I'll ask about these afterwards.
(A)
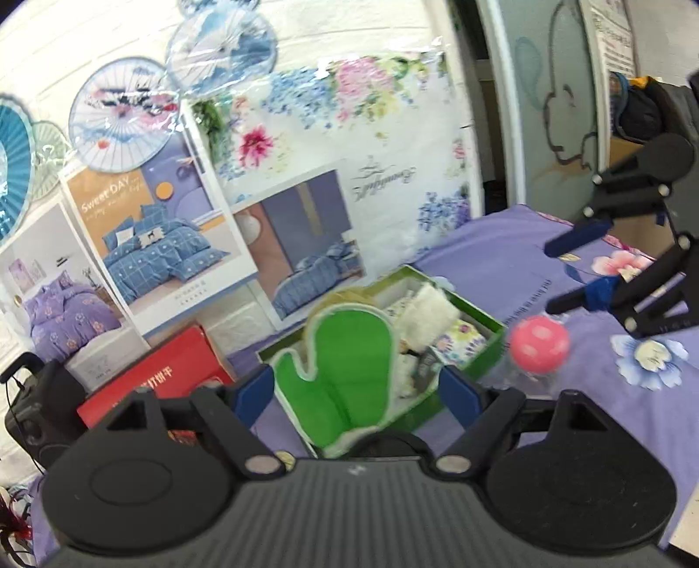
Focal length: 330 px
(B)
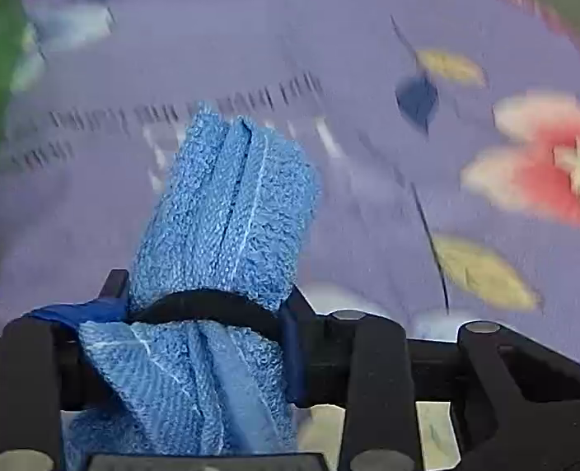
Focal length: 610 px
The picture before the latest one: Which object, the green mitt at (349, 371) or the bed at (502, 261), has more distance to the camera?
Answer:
the bed
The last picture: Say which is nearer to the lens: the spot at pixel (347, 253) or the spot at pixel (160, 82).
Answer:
the spot at pixel (347, 253)
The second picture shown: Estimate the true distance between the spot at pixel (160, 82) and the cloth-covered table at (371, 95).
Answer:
roughly 134 millimeters
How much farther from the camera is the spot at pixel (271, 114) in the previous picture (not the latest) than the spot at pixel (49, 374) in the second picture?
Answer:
329 millimeters
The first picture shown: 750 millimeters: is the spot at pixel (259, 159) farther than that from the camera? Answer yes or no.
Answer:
no
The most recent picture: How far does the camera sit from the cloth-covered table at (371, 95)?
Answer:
roughly 368 millimeters
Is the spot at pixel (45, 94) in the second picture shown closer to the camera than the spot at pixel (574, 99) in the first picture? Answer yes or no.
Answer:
yes
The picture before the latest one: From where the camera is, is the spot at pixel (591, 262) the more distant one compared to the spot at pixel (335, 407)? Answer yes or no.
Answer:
yes
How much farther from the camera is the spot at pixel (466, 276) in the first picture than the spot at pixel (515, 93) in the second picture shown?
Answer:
208 millimeters
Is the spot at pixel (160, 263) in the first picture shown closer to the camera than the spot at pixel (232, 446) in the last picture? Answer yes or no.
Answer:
no
